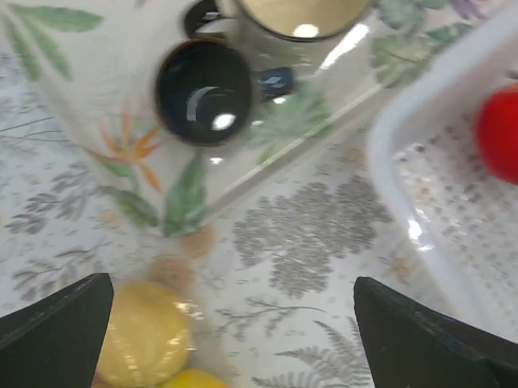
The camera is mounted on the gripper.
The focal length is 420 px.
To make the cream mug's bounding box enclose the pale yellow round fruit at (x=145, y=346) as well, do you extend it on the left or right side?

Left

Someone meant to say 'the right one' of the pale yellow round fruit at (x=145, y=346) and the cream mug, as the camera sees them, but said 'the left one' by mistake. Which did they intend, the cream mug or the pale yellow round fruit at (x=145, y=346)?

The cream mug

